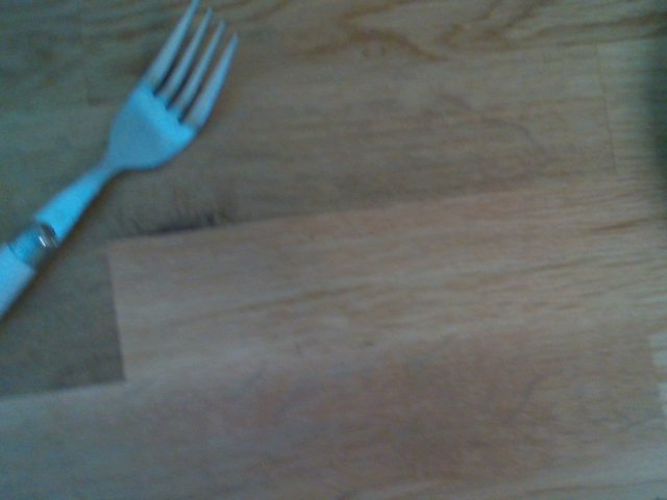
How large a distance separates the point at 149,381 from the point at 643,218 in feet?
0.660

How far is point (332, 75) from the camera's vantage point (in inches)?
9.82

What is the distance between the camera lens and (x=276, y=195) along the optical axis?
24.7 centimetres

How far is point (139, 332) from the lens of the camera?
0.803 ft

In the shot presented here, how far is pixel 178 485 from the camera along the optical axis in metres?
0.241

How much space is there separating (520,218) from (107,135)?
16.4cm

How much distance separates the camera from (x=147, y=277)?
246 mm

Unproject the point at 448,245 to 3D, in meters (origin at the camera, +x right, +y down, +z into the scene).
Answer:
(0.044, 0.000, 0.246)

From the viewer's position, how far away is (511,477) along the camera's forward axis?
0.241m

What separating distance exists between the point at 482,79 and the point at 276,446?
0.535ft

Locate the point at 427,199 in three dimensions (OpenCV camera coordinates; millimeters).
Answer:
(36, -18, 247)

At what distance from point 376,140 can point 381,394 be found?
9.9cm

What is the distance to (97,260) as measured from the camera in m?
0.246

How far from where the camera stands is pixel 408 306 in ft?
0.804

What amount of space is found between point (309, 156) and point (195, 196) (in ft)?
0.154

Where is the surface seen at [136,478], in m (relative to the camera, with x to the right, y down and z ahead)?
(-0.075, 0.089, 0.241)

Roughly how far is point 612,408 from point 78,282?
21.0 cm

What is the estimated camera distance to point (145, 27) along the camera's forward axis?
0.250 meters
